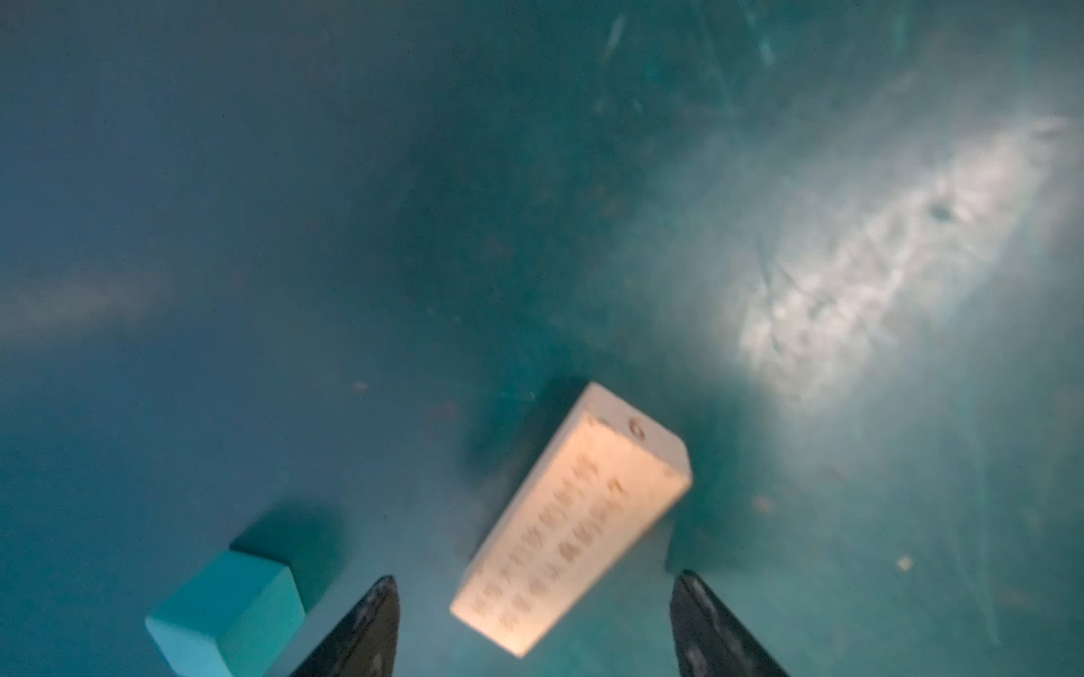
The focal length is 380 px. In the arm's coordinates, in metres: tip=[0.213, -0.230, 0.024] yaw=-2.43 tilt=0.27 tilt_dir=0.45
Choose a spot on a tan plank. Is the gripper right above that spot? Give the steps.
Tan plank: pixel (572, 519)
Where the gripper would land: (530, 594)
Error right in the image: about 0.009 m
Error up in the image: about 0.024 m
Image right, in the arm's axes = (cos(yaw), sin(yaw)) = (cos(-2.43), sin(-2.43)) = (-0.757, -0.653)
Image up, in the arm's axes = (-sin(yaw), cos(yaw)) = (0.653, -0.757)
Move = error right * image right + error up * image up = 0.009 * (-0.757, -0.653) + 0.024 * (0.653, -0.757) = (0.009, -0.024) m
Target = tip + move = (0.213, -0.230) + (0.009, -0.024) = (0.222, -0.254) m
Distance to move = sqrt(0.009^2 + (-0.024)^2) = 0.026 m
Lined up (within 0.02 m)? 0.026 >= 0.02, so no
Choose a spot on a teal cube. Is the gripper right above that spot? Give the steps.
Teal cube: pixel (226, 610)
Where the gripper would land: (530, 594)
Error right in the image: about -0.105 m
Error up in the image: about -0.034 m
Image right, in the arm's axes = (cos(yaw), sin(yaw)) = (cos(-2.43), sin(-2.43)) = (-0.757, -0.653)
Image up, in the arm's axes = (-sin(yaw), cos(yaw)) = (0.653, -0.757)
Move = error right * image right + error up * image up = -0.105 * (-0.757, -0.653) + (-0.034) * (0.653, -0.757) = (0.057, 0.094) m
Target = tip + move = (0.213, -0.230) + (0.057, 0.094) = (0.270, -0.136) m
Distance to move = sqrt(0.057^2 + 0.094^2) = 0.110 m
Lined up (within 0.02 m)? 0.110 >= 0.02, so no
